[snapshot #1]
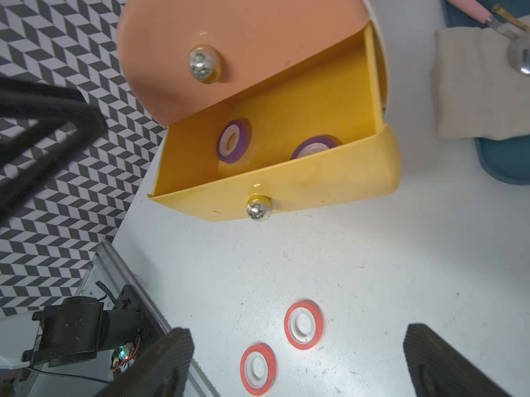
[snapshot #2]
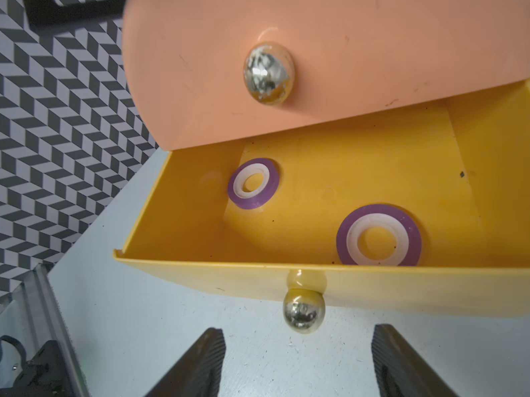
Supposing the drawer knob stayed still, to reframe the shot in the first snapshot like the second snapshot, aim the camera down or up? down
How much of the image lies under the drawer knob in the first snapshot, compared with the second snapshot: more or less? less
